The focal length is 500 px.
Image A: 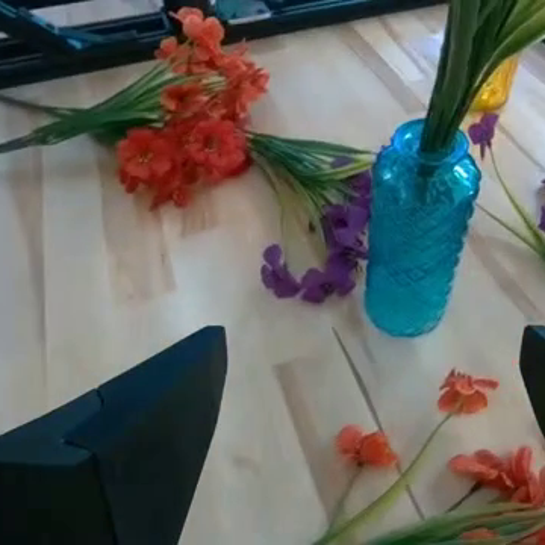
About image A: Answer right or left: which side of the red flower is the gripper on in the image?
left

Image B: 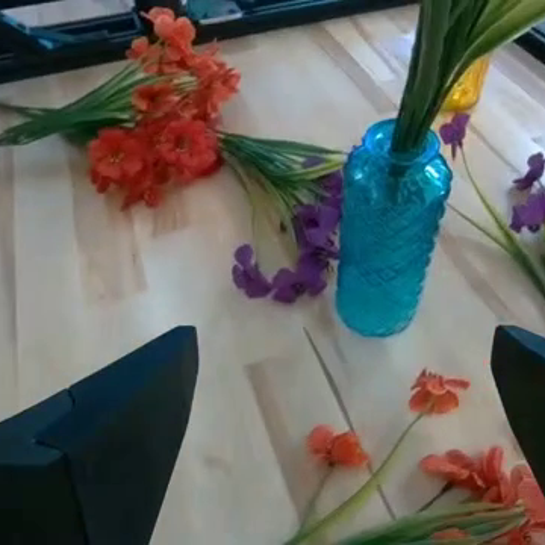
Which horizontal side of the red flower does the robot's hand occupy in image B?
left

